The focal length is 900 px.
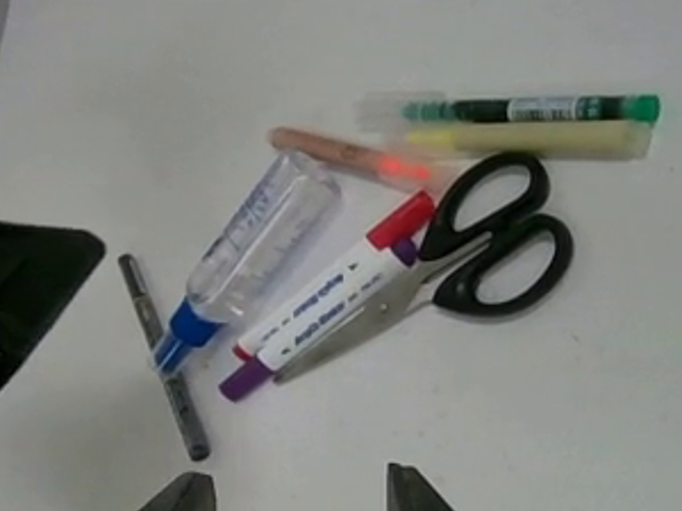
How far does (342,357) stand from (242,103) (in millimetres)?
165

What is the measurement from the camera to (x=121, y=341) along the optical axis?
508 millimetres

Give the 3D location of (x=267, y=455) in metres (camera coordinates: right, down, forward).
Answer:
(-0.034, 0.093, 0.410)

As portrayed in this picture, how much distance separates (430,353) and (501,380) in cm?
3.6

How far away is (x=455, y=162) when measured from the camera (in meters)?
0.381

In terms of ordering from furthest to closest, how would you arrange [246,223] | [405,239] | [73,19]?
[73,19]
[246,223]
[405,239]

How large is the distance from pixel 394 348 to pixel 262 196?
0.102 meters

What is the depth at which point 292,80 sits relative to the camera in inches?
18.36

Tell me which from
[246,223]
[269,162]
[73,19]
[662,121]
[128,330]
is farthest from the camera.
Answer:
[73,19]

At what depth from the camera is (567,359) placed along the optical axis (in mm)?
324

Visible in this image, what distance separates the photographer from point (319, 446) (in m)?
0.391

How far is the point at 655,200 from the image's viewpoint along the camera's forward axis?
31.9cm

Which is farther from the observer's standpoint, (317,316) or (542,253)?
(317,316)

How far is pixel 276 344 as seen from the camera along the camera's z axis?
417 mm

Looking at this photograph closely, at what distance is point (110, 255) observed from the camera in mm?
537

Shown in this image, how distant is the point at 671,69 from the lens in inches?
12.93

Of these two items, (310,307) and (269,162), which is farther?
(269,162)

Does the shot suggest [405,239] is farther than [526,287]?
Yes

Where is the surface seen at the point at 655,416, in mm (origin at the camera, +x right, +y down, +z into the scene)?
(105, 54, 297)

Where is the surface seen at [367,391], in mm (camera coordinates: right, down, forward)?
(11, 58, 381)

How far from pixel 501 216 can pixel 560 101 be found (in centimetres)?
4.8

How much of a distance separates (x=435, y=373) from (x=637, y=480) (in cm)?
9.4

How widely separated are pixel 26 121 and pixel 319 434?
380 mm
